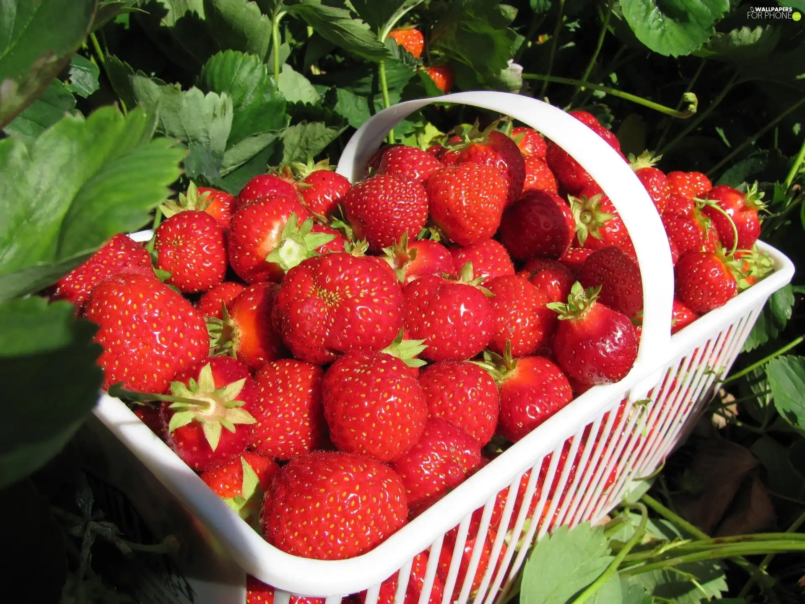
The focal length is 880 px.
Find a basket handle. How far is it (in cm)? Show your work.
Pixel: (603, 175)
Edges: (407, 100), (673, 282)
Apparent span = √((673 - 407)² + (282 - 100)²) = 322 px
True span ≈ 11.2 cm
Distance from the camera = focal length · true span / apparent span = 880 · 11.2 / 322 = 30.6 cm
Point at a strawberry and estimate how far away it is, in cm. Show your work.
Pixel: (332, 506)
Edges: (261, 517), (403, 496)
Apparent span = √((403 - 261)² + (517 - 496)²) = 144 px
True span ≈ 4.1 cm
Distance from the camera = focal length · true span / apparent span = 880 · 4.1 / 144 = 25.1 cm
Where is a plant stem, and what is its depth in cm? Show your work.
Pixel: (617, 94)
Edges: (524, 73), (693, 113)
Apparent span = √((693 - 524)² + (113 - 73)²) = 174 px
True span ≈ 8.6 cm
Distance from the camera = focal length · true span / apparent span = 880 · 8.6 / 174 = 43.5 cm
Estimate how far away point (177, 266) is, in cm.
33.0
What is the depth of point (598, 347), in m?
0.31
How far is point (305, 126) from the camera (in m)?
0.41
